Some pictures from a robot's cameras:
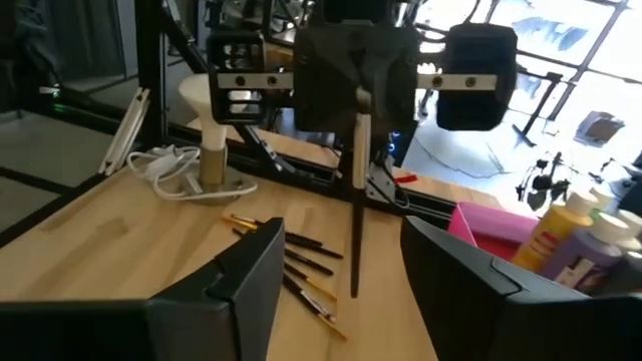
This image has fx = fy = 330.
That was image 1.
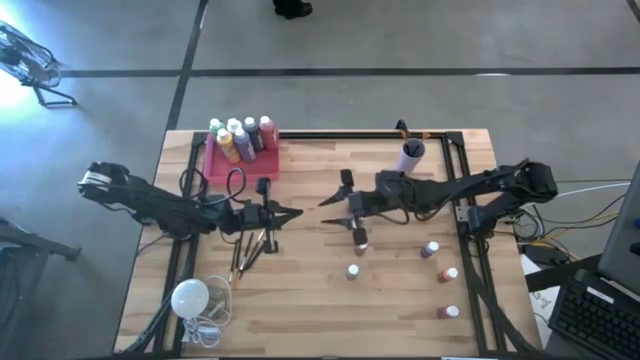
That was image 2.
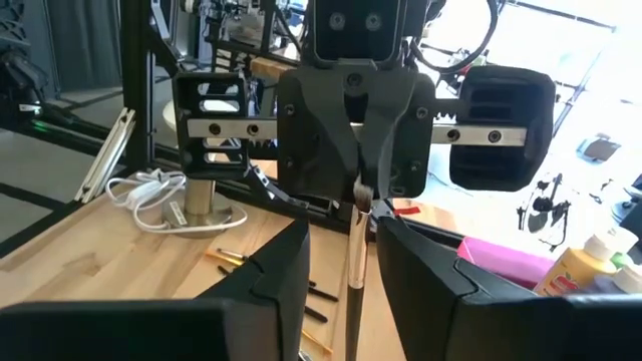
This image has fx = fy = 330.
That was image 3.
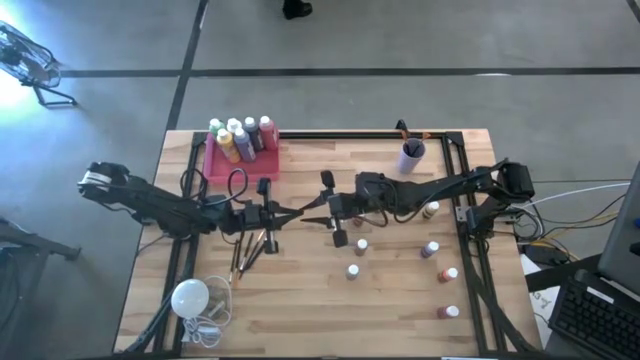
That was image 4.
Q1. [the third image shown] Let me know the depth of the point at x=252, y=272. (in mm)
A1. around 69 millimetres

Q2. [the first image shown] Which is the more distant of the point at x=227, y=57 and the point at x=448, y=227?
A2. the point at x=448, y=227

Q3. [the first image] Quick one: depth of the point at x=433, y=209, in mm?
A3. around 609 millimetres

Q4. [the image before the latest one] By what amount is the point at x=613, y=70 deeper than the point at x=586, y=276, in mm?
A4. around 3081 millimetres

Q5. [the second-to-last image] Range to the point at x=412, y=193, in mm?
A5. around 157 millimetres

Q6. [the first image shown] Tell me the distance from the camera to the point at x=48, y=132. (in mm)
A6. around 2067 millimetres

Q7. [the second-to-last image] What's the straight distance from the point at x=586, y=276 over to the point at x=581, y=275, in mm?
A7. around 6 millimetres

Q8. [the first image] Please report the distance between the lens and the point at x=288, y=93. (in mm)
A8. around 207 millimetres

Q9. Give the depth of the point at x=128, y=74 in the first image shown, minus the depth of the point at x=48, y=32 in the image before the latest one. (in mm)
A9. 784 millimetres

